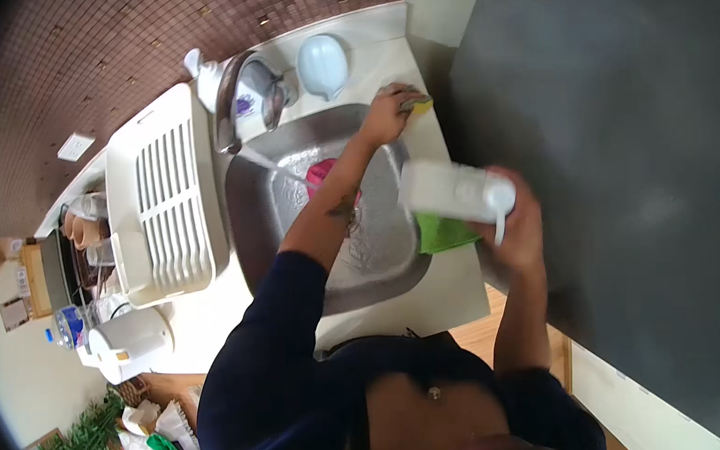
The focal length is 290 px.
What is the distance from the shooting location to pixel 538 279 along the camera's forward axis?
10.93 inches

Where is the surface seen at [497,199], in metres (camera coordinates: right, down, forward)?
(0.112, -0.021, 0.214)

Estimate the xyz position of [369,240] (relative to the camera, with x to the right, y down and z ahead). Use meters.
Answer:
(0.022, 0.037, 0.704)

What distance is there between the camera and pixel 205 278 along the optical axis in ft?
1.594

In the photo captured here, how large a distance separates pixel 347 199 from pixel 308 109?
9.52 inches

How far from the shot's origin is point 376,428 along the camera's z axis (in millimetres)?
177

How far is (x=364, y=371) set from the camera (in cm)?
24.8

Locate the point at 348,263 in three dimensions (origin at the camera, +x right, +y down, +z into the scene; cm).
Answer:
(-2.9, 9.7, 72.1)

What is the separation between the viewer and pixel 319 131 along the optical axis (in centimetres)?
69.8

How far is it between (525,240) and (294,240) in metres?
0.284

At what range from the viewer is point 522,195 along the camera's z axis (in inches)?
10.37

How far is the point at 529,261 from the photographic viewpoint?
270 millimetres

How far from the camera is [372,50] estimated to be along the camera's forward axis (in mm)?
488

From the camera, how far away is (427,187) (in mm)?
288
